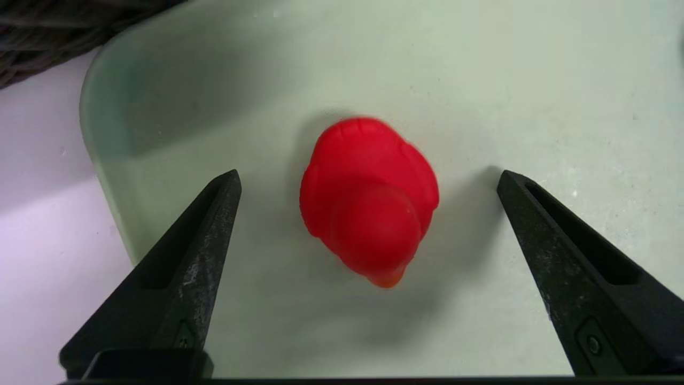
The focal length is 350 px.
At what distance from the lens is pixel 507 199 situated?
117 millimetres

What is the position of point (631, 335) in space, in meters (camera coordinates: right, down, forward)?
(0.056, 0.027, 0.065)

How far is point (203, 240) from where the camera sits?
86mm

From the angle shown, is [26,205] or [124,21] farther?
[26,205]

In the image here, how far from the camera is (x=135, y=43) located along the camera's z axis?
0.12 m

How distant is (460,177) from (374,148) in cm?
4.0

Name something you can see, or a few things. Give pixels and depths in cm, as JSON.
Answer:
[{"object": "green tray", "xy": [534, 80], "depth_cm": 12.5}, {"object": "red rubber duck", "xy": [368, 203], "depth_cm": 9.9}]

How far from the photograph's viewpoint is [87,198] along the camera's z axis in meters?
0.14

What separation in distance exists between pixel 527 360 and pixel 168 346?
130 millimetres

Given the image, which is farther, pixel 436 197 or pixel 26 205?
pixel 26 205

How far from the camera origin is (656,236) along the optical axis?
0.13m

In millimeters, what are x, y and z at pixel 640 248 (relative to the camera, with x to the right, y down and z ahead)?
(111, 20, 126)

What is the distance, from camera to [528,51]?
0.12m

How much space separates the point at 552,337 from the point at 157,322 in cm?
13.8

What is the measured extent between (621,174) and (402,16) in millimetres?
99

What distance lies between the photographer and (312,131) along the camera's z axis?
13.2 cm

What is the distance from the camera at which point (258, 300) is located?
13.9 cm

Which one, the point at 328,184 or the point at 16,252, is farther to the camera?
the point at 16,252
